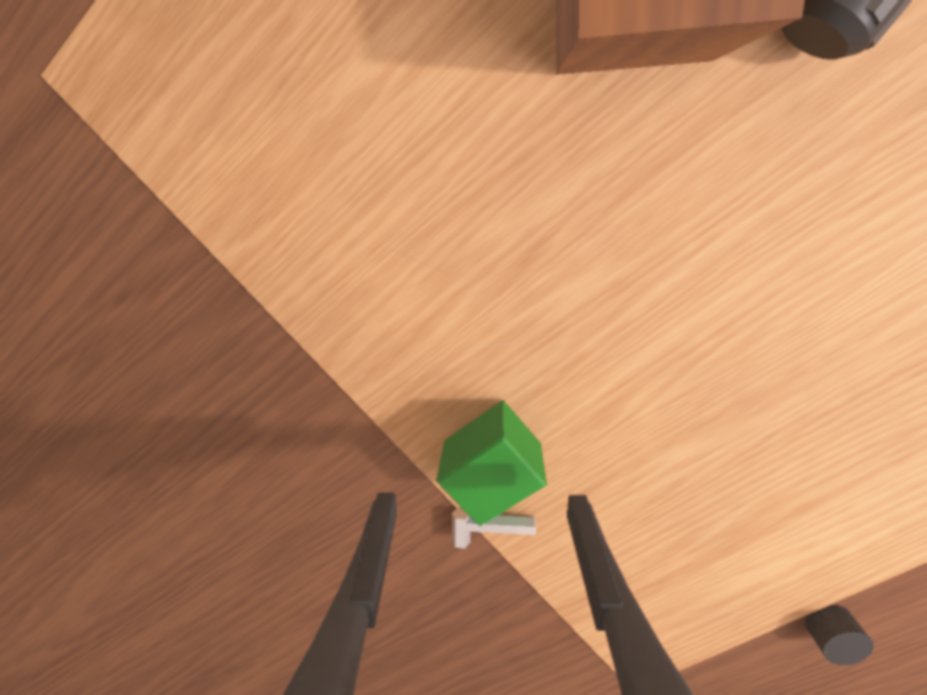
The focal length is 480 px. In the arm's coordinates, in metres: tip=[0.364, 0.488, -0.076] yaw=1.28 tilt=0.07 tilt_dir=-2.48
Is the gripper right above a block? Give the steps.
Block: at (491, 464)
Where the gripper would land: (483, 469)
Error right in the image ≈ 0.002 m
Error up in the image ≈ 0.003 m
Image right, in the arm's axes = (cos(yaw), sin(yaw)) = (cos(1.28), sin(1.28)) = (0.287, 0.958)
Image up, in the arm's axes = (-sin(yaw), cos(yaw)) = (-0.958, 0.287)
Move = error right × image right + error up × image up = 0.002 × (0.287, 0.958) + 0.003 × (-0.958, 0.287) = (-0.002, 0.003) m
Goal = tip + move = (0.364, 0.488) + (-0.002, 0.003) = (0.362, 0.491) m
Length of the move = √((-0.002)² + 0.003²) = 0.004 m
Lined up (within 0.02 m)? 0.004 < 0.02, so yes
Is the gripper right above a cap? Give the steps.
Cap: at (839, 634)
Where the gripper would land: (483, 469)
Error right in the image ≈ 0.148 m
Error up in the image ≈ -0.085 m
Image right, in the arm's axes = (cos(yaw), sin(yaw)) = (cos(1.28), sin(1.28)) = (0.287, 0.958)
Image up, in the arm's axes = (-sin(yaw), cos(yaw)) = (-0.958, 0.287)
Move = error right × image right + error up × image up = 0.148 × (0.287, 0.958) + (-0.085) × (-0.958, 0.287) = (0.124, 0.117) m
Goal = tip + move = (0.364, 0.488) + (0.124, 0.117) = (0.488, 0.605) m
Length of the move = √(0.124² + 0.117²) = 0.170 m
Lined up (within 0.02 m)? 0.170 ≥ 0.02, so no
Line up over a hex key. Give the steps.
Hex key: at (494, 526)
Where the gripper would land: (483, 469)
Error right in the image ≈ 0.004 m
Error up in the image ≈ -0.043 m
Image right, in the arm's axes = (cos(yaw), sin(yaw)) = (cos(1.28), sin(1.28)) = (0.287, 0.958)
Image up, in the arm's axes = (-sin(yaw), cos(yaw)) = (-0.958, 0.287)
Move = error right × image right + error up × image up = 0.004 × (0.287, 0.958) + (-0.043) × (-0.958, 0.287) = (0.042, -0.009) m
Goal = tip + move = (0.364, 0.488) + (0.042, -0.009) = (0.406, 0.479) m
Length of the move = √(0.042² + (-0.009)²) = 0.043 m
Lined up before the move (within 0.02 m)? 0.043 ≥ 0.02, so no
